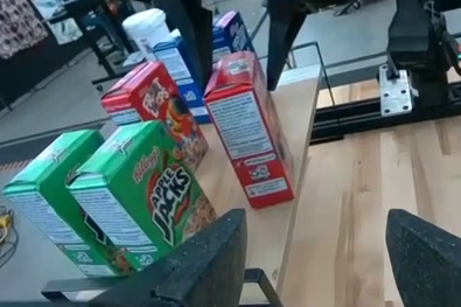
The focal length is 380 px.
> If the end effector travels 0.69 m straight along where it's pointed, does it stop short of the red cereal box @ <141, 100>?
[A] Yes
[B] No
[B]
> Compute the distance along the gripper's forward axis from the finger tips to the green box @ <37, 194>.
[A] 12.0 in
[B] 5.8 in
[B]
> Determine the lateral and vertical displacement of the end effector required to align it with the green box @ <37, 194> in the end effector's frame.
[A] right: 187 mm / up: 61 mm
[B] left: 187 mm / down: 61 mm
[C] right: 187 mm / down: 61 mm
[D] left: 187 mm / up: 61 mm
[B]
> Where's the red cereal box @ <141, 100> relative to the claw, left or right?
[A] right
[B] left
[B]
